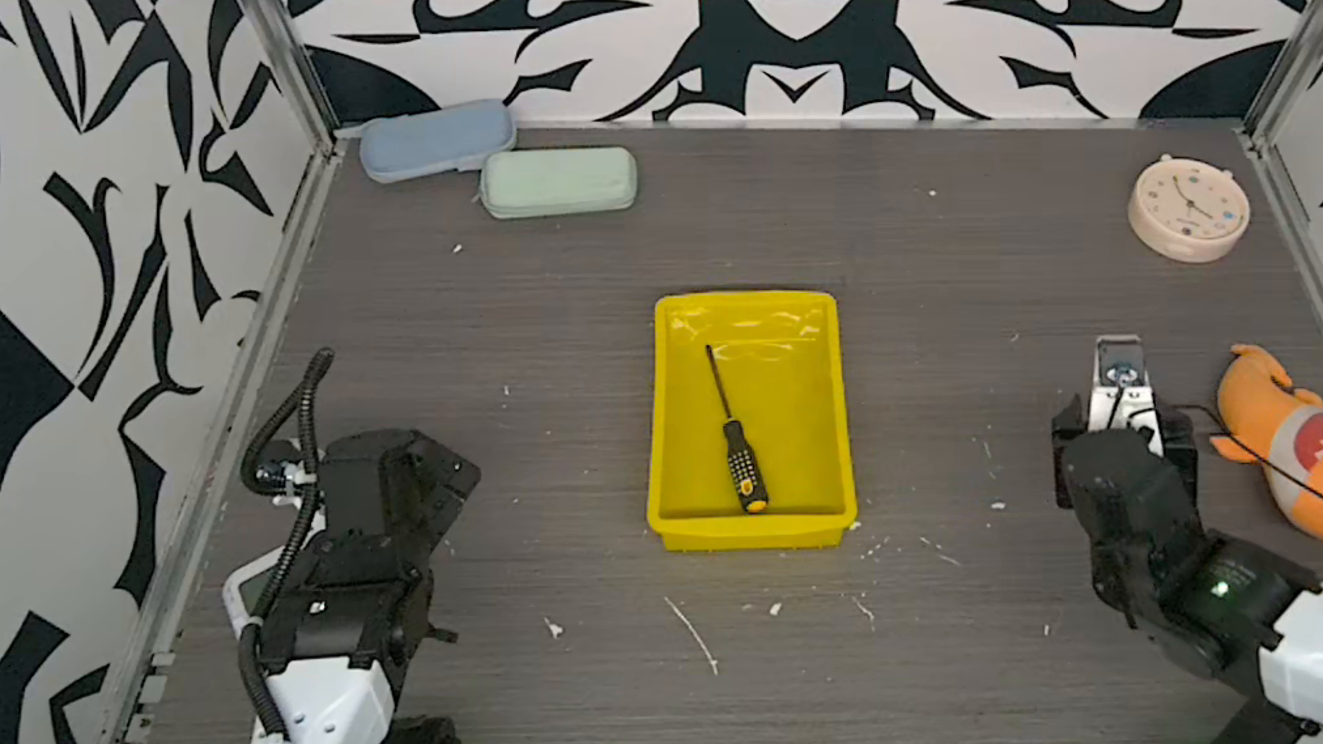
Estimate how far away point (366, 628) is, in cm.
57.5
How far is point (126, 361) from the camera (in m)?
0.90
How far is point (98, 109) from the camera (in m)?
0.86
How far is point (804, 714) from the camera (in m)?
0.81
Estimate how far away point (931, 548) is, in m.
0.90
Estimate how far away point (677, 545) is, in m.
0.89
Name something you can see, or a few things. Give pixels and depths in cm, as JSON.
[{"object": "blue-grey glasses case", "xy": [392, 148], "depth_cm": 118.3}, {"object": "green glasses case", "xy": [577, 179], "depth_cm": 114.5}, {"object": "round beige alarm clock", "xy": [1182, 209], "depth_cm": 112.4}]
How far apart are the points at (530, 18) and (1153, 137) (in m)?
0.79
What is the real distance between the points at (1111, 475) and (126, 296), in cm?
85.7
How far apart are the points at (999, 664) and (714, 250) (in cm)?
50.9
